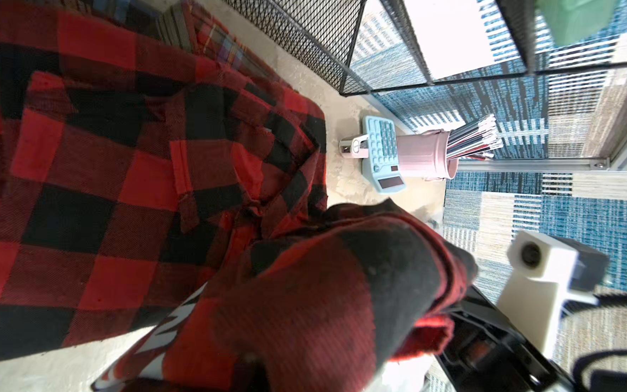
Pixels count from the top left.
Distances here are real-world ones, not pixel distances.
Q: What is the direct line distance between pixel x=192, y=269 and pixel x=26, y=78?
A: about 15.4cm
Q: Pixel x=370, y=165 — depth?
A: about 44.9cm
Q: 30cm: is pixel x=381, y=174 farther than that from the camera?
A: yes
